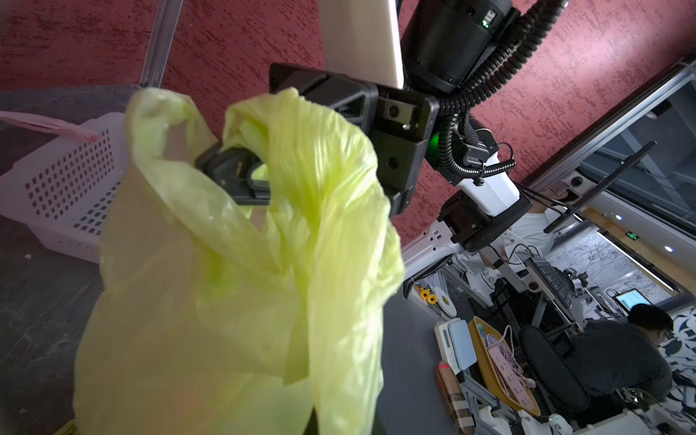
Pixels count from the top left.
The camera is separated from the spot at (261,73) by 67 cm.
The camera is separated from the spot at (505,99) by 61 cm.
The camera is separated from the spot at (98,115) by 53 cm.
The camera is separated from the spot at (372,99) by 12 cm.
